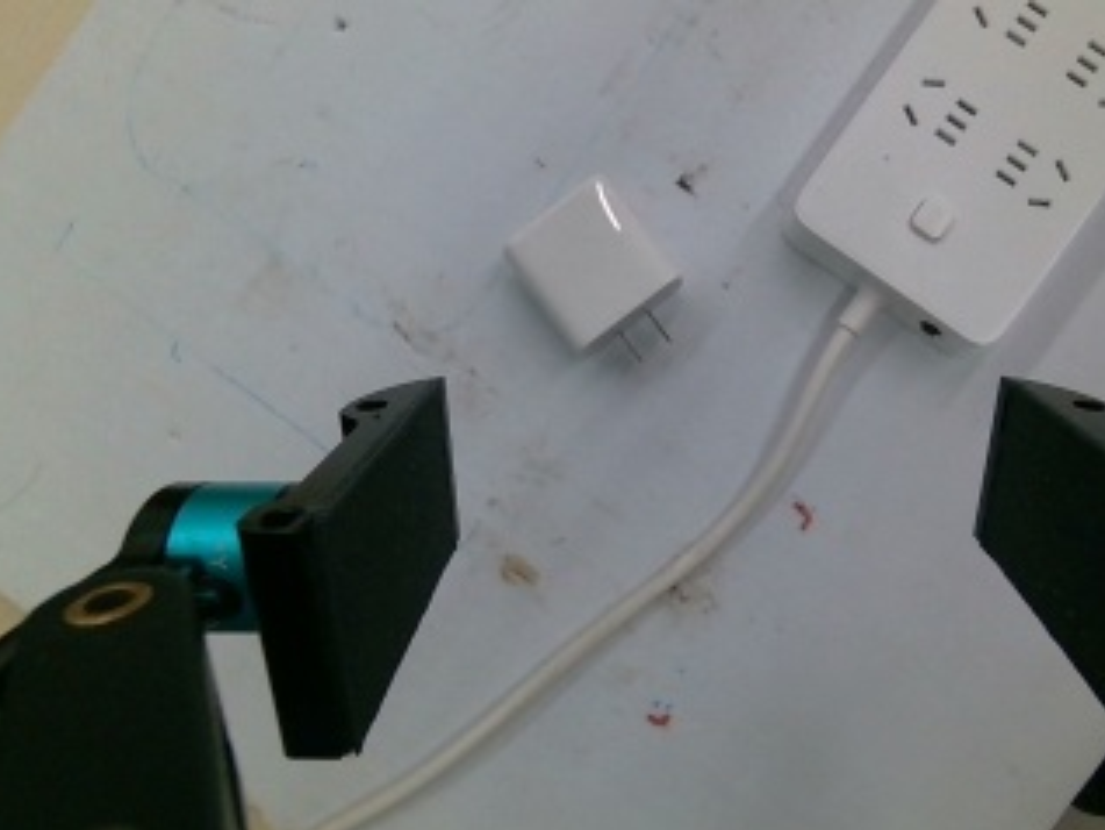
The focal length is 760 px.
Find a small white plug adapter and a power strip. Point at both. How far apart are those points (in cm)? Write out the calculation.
Small white plug adapter: at (594, 266), depth ≈ 27.5 cm
Power strip: at (981, 148), depth ≈ 26.1 cm
Gap across the image ≈ 14.1 cm
Depth gap = 27.5 - 26.1 = 1.4 cm
Distance = √(gap across the image² + depth gap²) = √(14.1² + 1.4²) = 14.2 cm
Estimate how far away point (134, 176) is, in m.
0.31
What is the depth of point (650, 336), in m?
0.29
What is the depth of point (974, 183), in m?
0.26
